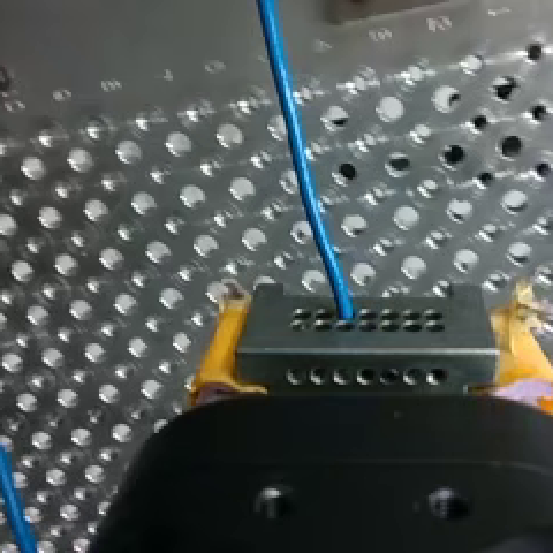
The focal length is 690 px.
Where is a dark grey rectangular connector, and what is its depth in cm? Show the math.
Pixel: (415, 344)
Endpoints: (240, 339), (494, 339)
Size in the image = 494 - 240 = 254 px
Physical size ~ 4.2 cm
Distance from the camera = focal length * physical size / size in the image = 690 * 4.2 / 254 = 11.4 cm
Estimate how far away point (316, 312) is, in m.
0.123
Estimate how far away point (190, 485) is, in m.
0.073
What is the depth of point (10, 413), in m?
0.315
